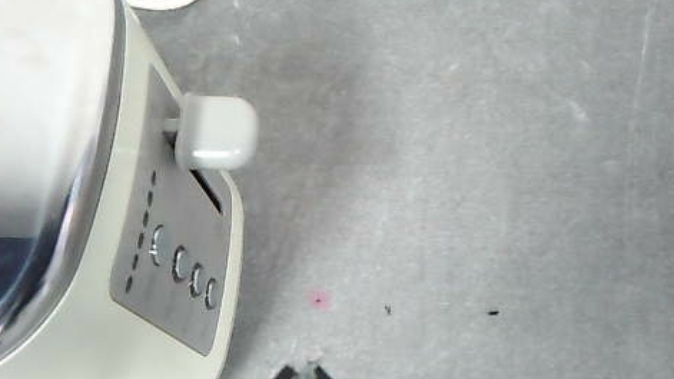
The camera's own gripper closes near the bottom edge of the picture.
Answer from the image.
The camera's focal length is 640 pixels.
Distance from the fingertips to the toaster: 4 inches.
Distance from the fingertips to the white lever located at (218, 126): 5 inches.
